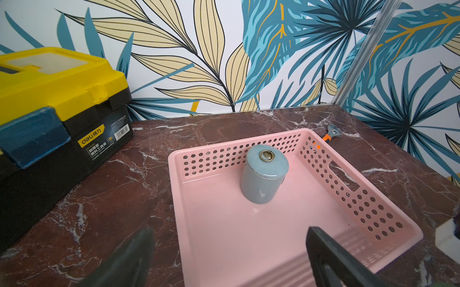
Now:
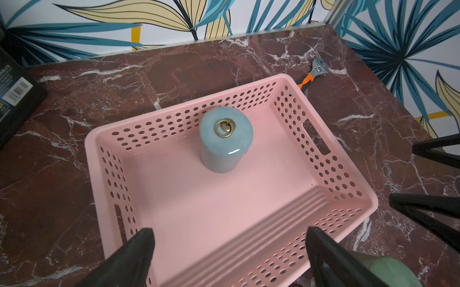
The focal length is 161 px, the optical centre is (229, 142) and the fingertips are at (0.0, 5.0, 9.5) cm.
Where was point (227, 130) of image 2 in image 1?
[268, 157]
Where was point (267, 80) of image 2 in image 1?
[294, 131]
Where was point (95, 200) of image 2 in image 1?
[174, 203]
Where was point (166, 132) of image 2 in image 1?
[216, 164]
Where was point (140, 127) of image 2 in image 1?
[202, 155]
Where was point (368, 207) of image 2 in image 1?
[411, 236]
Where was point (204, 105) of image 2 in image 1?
[247, 144]
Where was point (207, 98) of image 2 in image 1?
[249, 139]
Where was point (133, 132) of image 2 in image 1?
[196, 158]
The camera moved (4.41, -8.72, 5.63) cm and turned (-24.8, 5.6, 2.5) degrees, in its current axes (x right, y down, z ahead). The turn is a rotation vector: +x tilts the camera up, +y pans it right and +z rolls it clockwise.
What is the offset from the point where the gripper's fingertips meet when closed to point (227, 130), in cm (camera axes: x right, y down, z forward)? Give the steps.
In image 1: (268, 157)
Lens distortion: small
Corrected for the turn = (268, 157) rotated by (24.8, -5.6, -2.5) degrees = (252, 84)
Parallax in y = 84 − 130 = -46 px
Pixels from centre = 84 − 142 = -58 px
Depth = (focal length × move down − pixels from centre × move ahead) / parallax = (161 × (-8.72) − (-58) × 5.63) / (-46) = (-1403.92 − (-326.54)) / (-46) = -1077.38 / (-46) = 23.4 cm
Right of the camera = (x − centre x) × depth / focal length = (227 − 229) × 23.4 / 161 = -0.3 cm
Down from the camera = (y − centre y) × depth / focal length = (130 − 142) × 23.4 / 161 = -1.7 cm
From the fingertips = (right, down, depth) − fingertips = (-0.3, -1.7, 23.4) − (0.0, 5.0, 9.5) = (-0.3, -6.7, 13.9) cm
Is that point where the fingertips would close? no
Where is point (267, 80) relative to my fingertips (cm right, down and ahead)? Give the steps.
In image 1: (294, 131)
Lens distortion: small, but non-square pixels can throw off triangulation
Depth by eye ≈ 29.7 cm
Right of the camera ≈ 7.0 cm
Down from the camera ≈ -10.8 cm
From the fingertips = (right, down, depth) − fingertips = (7.0, -10.8, 29.7) − (0.0, 5.0, 9.5) = (7.0, -15.8, 20.2) cm
Is that point where the fingertips would close? no
